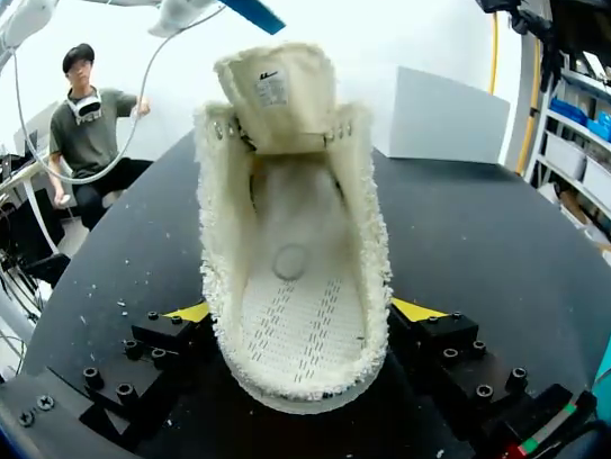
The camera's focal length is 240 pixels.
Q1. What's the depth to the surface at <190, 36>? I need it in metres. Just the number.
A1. 0.965

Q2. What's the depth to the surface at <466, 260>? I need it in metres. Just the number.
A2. 0.158

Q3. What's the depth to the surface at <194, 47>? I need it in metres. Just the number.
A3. 1.020

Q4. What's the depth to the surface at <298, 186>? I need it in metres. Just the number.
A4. 0.124

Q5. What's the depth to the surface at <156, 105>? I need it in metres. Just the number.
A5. 1.195

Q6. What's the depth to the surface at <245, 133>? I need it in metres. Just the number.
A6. 0.107

